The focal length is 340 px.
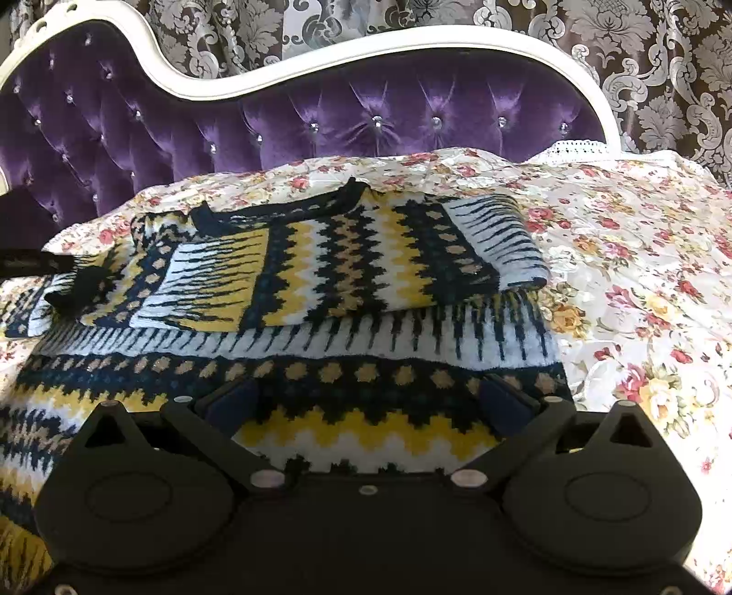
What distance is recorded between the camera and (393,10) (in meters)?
0.335

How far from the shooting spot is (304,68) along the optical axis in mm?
425

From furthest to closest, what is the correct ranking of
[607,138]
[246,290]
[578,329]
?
[607,138] → [246,290] → [578,329]

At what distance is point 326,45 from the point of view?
0.413m

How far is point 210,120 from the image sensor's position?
1.534 feet

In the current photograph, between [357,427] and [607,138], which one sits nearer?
[357,427]

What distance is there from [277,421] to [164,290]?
15.0cm

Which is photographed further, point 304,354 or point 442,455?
point 304,354

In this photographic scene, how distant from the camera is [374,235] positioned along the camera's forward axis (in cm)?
23.9

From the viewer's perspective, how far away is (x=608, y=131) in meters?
0.394

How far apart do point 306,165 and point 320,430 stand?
39.2 centimetres

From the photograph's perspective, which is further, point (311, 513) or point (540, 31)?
point (540, 31)

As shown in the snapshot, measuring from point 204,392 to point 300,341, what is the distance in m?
0.054

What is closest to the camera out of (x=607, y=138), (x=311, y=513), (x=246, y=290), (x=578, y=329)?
(x=311, y=513)

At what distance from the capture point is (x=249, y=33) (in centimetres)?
41.2

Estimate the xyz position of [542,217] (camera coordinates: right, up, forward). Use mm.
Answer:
(149, 72, 263)

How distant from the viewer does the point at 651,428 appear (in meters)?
0.061

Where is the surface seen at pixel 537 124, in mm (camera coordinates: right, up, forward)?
(237, 250, 395)

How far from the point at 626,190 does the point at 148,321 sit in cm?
48.7

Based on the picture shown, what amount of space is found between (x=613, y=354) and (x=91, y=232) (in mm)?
626

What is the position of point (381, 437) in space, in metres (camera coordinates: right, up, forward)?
(0.004, -0.049, 0.117)

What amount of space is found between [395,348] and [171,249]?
211 mm

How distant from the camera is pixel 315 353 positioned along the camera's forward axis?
0.520 feet
